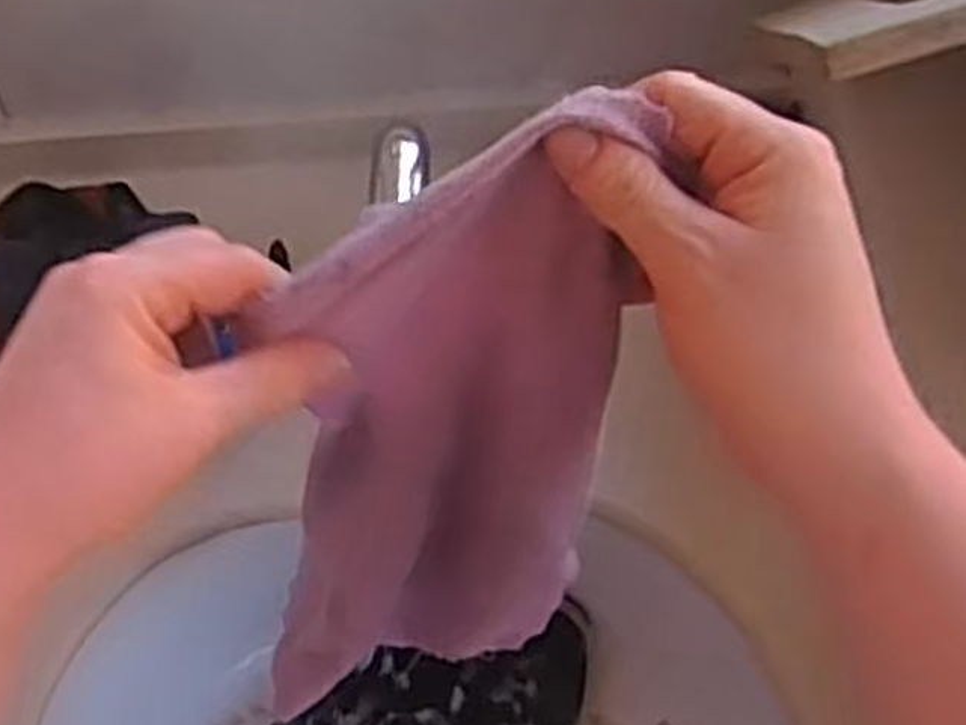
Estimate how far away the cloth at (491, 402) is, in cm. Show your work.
Edges: (634, 91), (280, 717)
True span: about 26.7 cm
Span in pixels = sqrt((634 - 280)^2 + (717 - 91)^2) = 719 px
Focal length: about 1180 px
Distance = focal length * true span / span in pixels = 1180 * 26.7 / 719 = 43.8 cm
